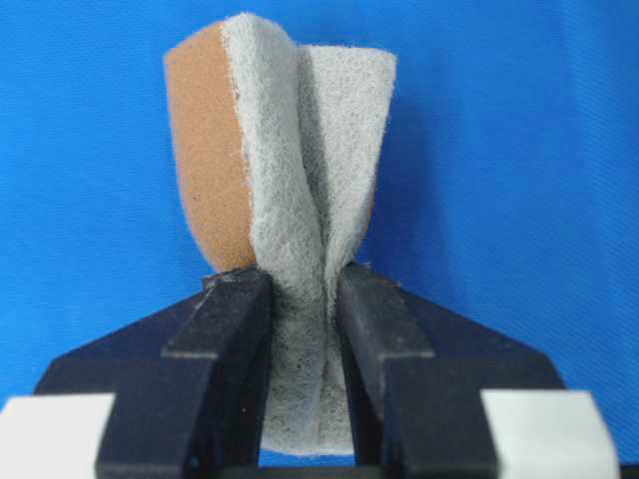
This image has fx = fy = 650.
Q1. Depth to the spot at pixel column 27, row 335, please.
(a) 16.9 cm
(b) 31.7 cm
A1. a

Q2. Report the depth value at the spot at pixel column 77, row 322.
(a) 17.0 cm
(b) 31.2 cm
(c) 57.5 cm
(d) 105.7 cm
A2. a

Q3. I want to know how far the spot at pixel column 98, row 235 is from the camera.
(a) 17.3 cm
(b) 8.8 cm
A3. a

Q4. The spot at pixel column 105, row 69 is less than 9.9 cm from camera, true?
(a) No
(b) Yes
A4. a

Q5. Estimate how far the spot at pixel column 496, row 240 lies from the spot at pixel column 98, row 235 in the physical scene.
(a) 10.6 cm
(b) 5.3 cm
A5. a

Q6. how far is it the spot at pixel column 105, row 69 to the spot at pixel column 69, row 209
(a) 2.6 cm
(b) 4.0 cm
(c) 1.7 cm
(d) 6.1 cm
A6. b

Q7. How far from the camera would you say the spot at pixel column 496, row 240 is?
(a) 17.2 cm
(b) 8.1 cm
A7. a

